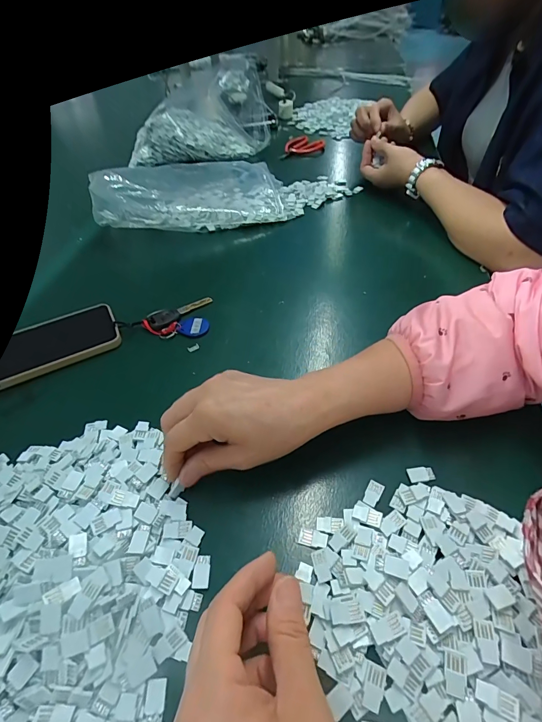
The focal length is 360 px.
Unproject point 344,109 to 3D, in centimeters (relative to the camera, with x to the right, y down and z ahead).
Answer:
(18.1, -61.9, 87.8)

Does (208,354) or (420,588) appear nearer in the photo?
(420,588)

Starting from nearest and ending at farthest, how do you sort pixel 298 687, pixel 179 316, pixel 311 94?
pixel 298 687, pixel 179 316, pixel 311 94

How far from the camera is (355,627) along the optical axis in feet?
0.706

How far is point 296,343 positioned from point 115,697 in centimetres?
31.1

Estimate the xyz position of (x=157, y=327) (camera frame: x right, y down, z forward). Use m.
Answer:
(-0.134, -0.039, 0.420)

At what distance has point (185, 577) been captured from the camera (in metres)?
0.243

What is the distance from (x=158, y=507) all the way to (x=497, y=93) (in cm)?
77.2

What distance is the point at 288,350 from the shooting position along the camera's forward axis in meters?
0.390

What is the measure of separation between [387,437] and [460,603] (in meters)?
0.120

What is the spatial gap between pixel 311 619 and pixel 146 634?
0.340 feet

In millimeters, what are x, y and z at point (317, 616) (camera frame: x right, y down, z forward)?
(29, 160, 223)

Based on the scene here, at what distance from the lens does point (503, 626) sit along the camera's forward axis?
0.698 feet

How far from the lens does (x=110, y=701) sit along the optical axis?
0.203 meters

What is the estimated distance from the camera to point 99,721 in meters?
0.197

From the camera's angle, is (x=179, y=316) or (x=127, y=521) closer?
(x=127, y=521)

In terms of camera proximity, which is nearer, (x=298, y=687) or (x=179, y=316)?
(x=298, y=687)

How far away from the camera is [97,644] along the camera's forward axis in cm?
21.3

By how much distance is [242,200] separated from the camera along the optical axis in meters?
0.622

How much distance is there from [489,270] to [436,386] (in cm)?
27.8

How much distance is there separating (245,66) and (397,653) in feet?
3.001

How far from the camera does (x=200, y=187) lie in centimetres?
65.6

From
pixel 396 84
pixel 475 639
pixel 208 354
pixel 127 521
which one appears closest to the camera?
pixel 475 639
